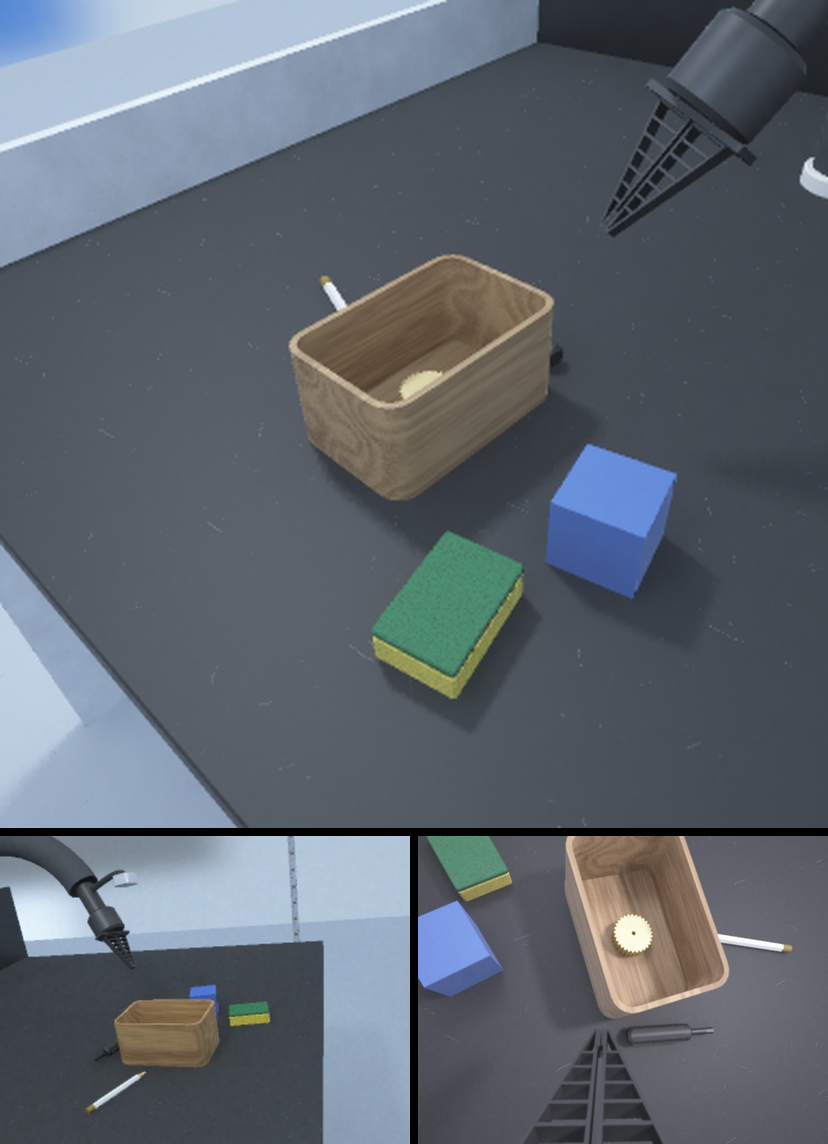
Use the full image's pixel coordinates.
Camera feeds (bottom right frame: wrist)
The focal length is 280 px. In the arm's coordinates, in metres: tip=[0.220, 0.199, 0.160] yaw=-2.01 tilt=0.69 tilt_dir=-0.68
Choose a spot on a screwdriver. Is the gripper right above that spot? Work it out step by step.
Screwdriver: pixel (662, 1033)
Where the gripper would land if it went straight down: (583, 1035)
Error right in the picture ≈ 0.088 m
Error up in the picture ≈ 0.001 m
Picture right, in the arm's axes = (cos(yaw), sin(yaw)) = (cos(-2.01), sin(-2.01)) = (-0.425, -0.905)
Picture up, in the arm's axes = (-sin(yaw), cos(yaw)) = (0.905, -0.425)
Move = error right · picture right + error up · picture up = 0.088 · (-0.425, -0.905) + 0.001 · (0.905, -0.425) = (-0.036, -0.080) m
Target = tip + move = (0.220, 0.199) + (-0.036, -0.080) = (0.184, 0.119) m
Length of the move = √((-0.036)² + (-0.080)²) = 0.088 m
Lined up (within 0.02 m)? 0.088 ≥ 0.02, so no
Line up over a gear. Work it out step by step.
Gear: pixel (631, 935)
Where the gripper would land if it went straight down: (583, 1035)
Error right in the picture ≈ 0.052 m
Error up in the picture ≈ 0.115 m
Picture right, in the arm's axes = (cos(yaw), sin(yaw)) = (cos(-2.01), sin(-2.01)) = (-0.425, -0.905)
Picture up, in the arm's axes = (-sin(yaw), cos(yaw)) = (0.905, -0.425)
Move = error right · picture right + error up · picture up = 0.052 · (-0.425, -0.905) + 0.115 · (0.905, -0.425) = (0.082, -0.096) m
Target = tip + move = (0.220, 0.199) + (0.082, -0.096) = (0.302, 0.103) m
Length of the move = √(0.082² + (-0.096)²) = 0.126 m
Already lined up (within 0.02 m)? 0.126 ≥ 0.02, so no
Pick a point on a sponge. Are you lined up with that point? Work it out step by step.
Sponge: pixel (471, 864)
Where the gripper would land if it went straight down: (583, 1035)
Error right in the picture ≈ -0.124 m
Error up in the picture ≈ 0.180 m
Picture right, in the arm's axes = (cos(yaw), sin(yaw)) = (cos(-2.01), sin(-2.01)) = (-0.425, -0.905)
Picture up, in the arm's axes = (-sin(yaw), cos(yaw)) = (0.905, -0.425)
Move = error right · picture right + error up · picture up = -0.124 · (-0.425, -0.905) + 0.180 · (0.905, -0.425) = (0.216, 0.036) m
Target = tip + move = (0.220, 0.199) + (0.216, 0.036) = (0.436, 0.235) m
Length of the move = √(0.216² + 0.036²) = 0.219 m
Lined up (within 0.02 m)? 0.219 ≥ 0.02, so no
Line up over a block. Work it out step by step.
Block: pixel (452, 951)
Where the gripper would land if it went straight down: (583, 1035)
Error right in the picture ≈ -0.123 m
Error up in the picture ≈ 0.075 m
Picture right, in the arm's axes = (cos(yaw), sin(yaw)) = (cos(-2.01), sin(-2.01)) = (-0.425, -0.905)
Picture up, in the arm's axes = (-sin(yaw), cos(yaw)) = (0.905, -0.425)
Move = error right · picture right + error up · picture up = -0.123 · (-0.425, -0.905) + 0.075 · (0.905, -0.425) = (0.120, 0.079) m
Target = tip + move = (0.220, 0.199) + (0.120, 0.079) = (0.340, 0.278) m
Length of the move = √(0.120² + 0.079²) = 0.144 m
Already lined up (within 0.02 m)? 0.144 ≥ 0.02, so no
